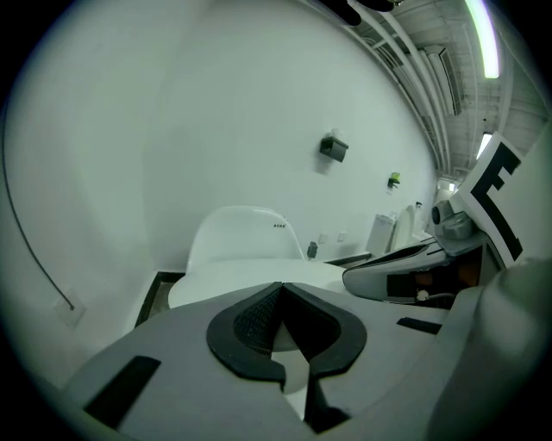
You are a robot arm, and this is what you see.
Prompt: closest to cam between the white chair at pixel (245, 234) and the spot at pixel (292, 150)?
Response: the white chair at pixel (245, 234)

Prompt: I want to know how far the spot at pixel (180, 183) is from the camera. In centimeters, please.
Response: 58.2 cm

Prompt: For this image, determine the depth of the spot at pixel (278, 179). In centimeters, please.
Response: 78.9 cm

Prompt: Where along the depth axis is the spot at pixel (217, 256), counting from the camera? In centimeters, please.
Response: 40.5 cm

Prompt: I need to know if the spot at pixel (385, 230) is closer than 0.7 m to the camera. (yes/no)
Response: no

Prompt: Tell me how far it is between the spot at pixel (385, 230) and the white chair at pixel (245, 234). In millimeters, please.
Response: 1035 mm

